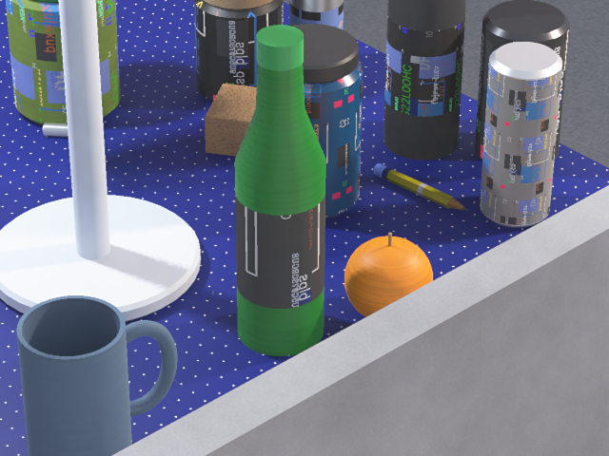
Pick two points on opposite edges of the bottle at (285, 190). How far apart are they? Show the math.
Physical size ~ 5.9 cm
Opposite edges: (235, 190), (324, 190)
Size in pixels = 324 - 235 = 89 px
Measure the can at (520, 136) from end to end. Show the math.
Physical size ~ 14.0 cm
Opposite edges: (514, 227), (527, 42)
Size in pixels = sqrt((527 - 514)**2 + (227 - 42)**2) = 185 px
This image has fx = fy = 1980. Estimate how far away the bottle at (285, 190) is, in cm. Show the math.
Depth = focal length * physical size / size in pixels = 1980 * 5.9 / 89 = 131.3 cm
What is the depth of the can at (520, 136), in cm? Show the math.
Depth = focal length * physical size / size in pixels = 1980 * 14.0 / 185 = 149.8 cm
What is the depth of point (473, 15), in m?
3.256
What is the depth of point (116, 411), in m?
1.217
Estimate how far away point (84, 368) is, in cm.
118.3
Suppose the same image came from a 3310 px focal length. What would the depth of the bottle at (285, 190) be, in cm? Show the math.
Depth = focal length * physical size / size in pixels = 3310 * 5.9 / 89 = 219.4 cm
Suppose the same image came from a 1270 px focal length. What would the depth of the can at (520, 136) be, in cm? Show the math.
Depth = focal length * physical size / size in pixels = 1270 * 14.0 / 185 = 96.1 cm
